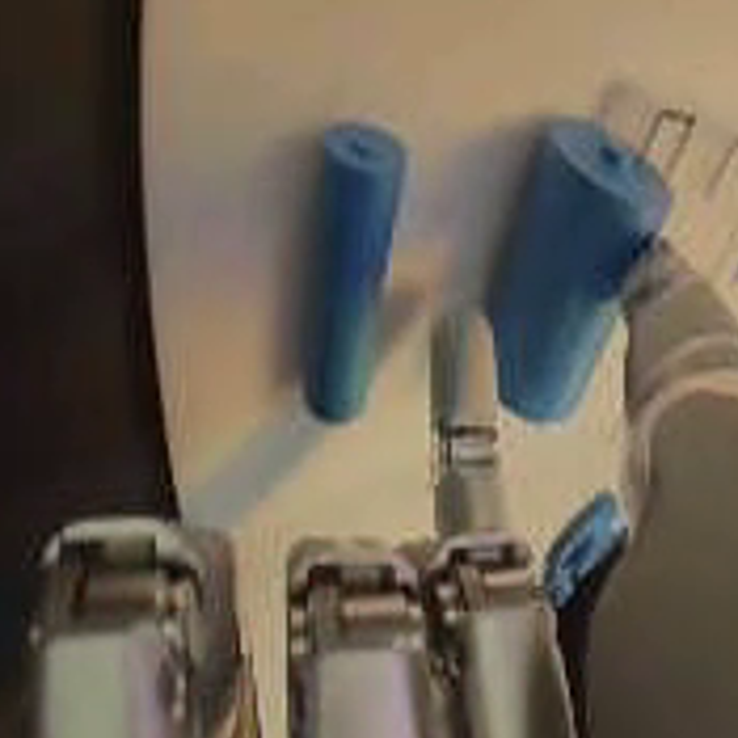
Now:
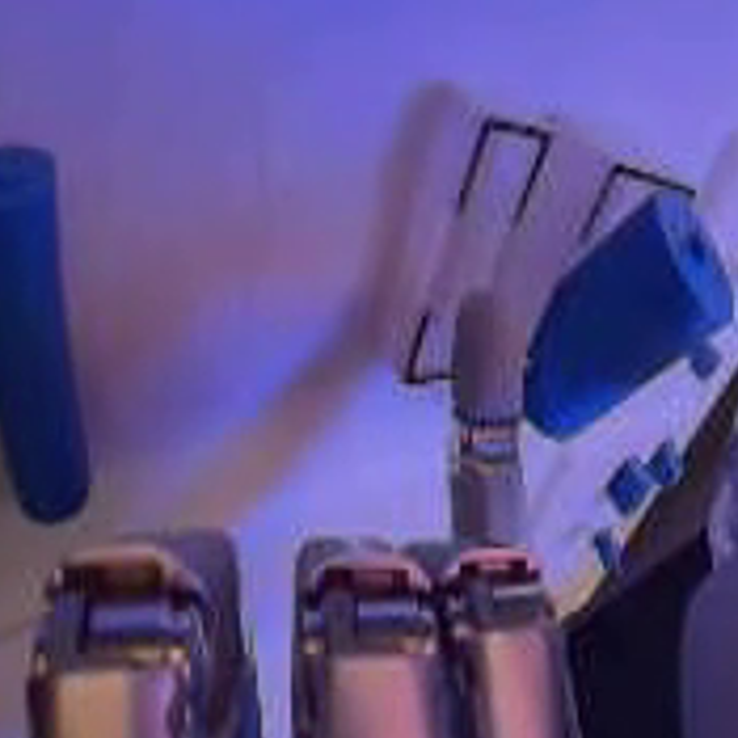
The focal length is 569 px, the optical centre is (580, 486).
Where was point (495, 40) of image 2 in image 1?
[652, 41]
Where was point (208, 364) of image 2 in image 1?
[434, 293]
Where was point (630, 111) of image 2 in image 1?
[730, 86]
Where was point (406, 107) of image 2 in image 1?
[593, 93]
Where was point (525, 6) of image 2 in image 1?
[673, 15]
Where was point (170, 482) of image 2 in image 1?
[388, 394]
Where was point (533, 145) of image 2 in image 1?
[679, 121]
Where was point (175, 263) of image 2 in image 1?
[428, 212]
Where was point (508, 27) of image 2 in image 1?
[661, 31]
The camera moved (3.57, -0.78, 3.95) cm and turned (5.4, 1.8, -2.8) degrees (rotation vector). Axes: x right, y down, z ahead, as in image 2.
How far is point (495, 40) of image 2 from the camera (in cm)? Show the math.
Same point in image 1: (652, 41)
Lens distortion: too large to triangulate
Estimated depth ≈ 9.9 cm
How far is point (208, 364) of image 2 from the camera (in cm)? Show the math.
Same point in image 1: (434, 293)
Lens distortion: too large to triangulate
Estimated depth ≈ 9.9 cm
